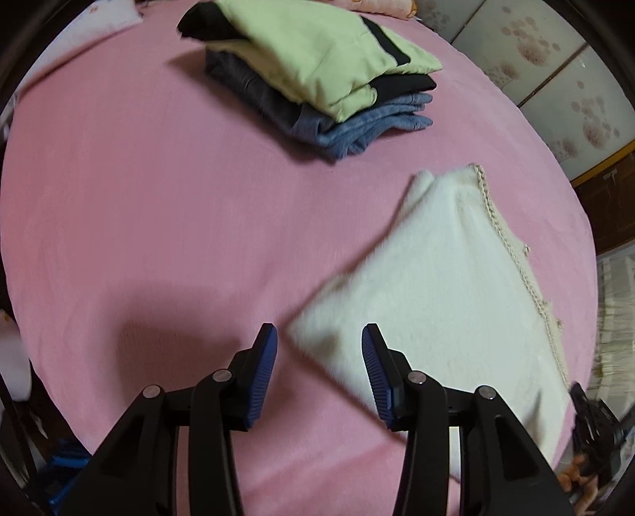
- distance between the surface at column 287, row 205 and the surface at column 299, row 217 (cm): 1.5
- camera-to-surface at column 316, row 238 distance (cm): 19.7
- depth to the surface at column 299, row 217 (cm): 20.0
